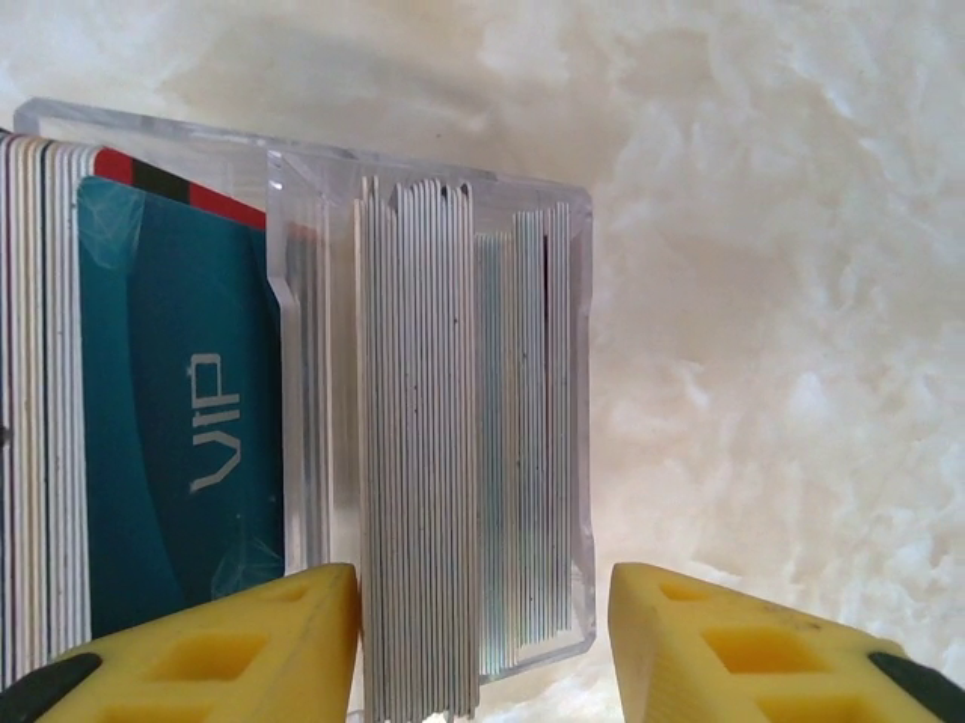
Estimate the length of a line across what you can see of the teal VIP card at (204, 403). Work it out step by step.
Actual size: about 2.8 cm
Edge pixels: (85, 407), (280, 401)
Size in the image = sqrt((280 - 85)^2 + (407 - 401)^2) = 195 px
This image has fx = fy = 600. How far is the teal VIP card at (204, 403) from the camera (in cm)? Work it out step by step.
Distance from the camera = focal length * actual size / size in the image = 600 * 2.8 / 195 = 8.6 cm
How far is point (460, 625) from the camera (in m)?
0.095
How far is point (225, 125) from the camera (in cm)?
14.8
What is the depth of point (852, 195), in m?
0.216
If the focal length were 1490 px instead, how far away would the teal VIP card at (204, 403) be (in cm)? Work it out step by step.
Distance from the camera = focal length * actual size / size in the image = 1490 * 2.8 / 195 = 21.4 cm
